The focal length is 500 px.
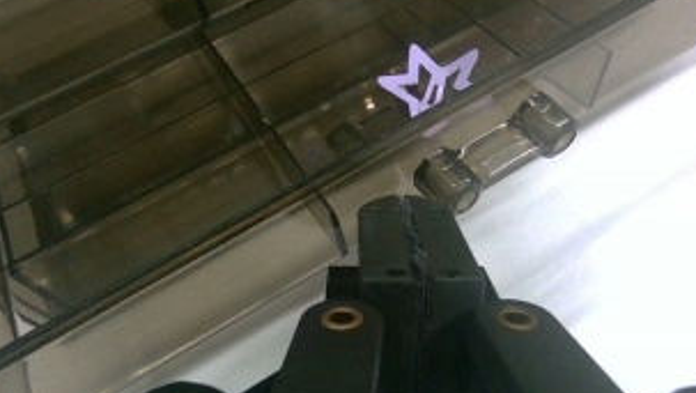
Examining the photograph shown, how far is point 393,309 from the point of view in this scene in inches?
3.01

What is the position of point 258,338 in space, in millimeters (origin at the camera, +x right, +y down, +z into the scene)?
(-25, 40, 138)

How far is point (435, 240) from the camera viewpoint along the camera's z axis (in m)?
0.087

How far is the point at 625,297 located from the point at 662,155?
0.053 meters

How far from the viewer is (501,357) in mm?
64

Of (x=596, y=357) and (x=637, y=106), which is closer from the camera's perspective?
(x=596, y=357)

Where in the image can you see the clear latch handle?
(497, 152)

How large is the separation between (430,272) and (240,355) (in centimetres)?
7.9

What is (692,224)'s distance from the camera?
0.474 ft

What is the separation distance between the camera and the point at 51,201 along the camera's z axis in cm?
18.2

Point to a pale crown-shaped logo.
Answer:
(428, 76)

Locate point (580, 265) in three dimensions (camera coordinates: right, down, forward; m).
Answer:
(0.067, 0.020, 0.142)

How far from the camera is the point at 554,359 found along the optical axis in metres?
0.063

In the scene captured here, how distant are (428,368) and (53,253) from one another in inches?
5.62

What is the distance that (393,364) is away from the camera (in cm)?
7.8

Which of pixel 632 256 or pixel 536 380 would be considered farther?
pixel 632 256

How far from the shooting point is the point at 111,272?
0.526 ft

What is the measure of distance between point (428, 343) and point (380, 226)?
0.081 ft

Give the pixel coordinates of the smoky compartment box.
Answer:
[155,164]
